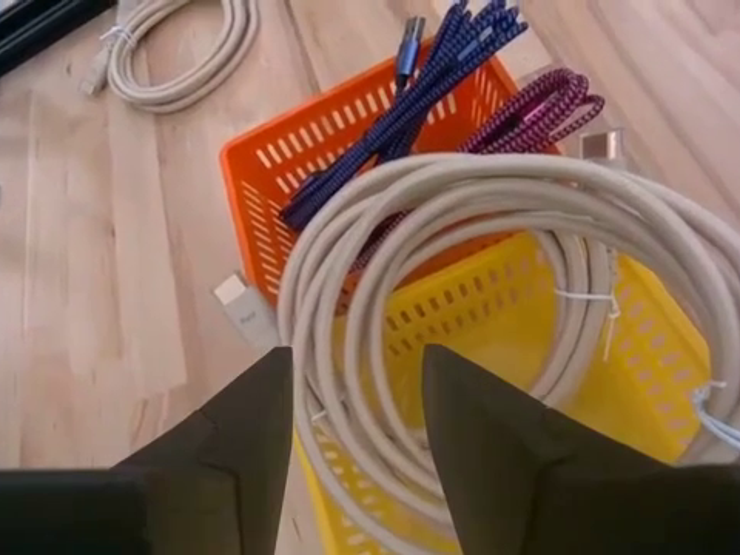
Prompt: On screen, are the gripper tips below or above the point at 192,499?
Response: Above.

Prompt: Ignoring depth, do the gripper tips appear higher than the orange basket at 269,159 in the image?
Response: No.

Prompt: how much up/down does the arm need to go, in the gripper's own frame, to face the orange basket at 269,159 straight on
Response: Up 0.8 inches.

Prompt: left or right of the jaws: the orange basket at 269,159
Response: Left.

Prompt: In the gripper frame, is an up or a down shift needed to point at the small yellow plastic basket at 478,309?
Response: Down.

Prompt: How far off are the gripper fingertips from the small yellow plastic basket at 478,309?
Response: 5.6 inches.

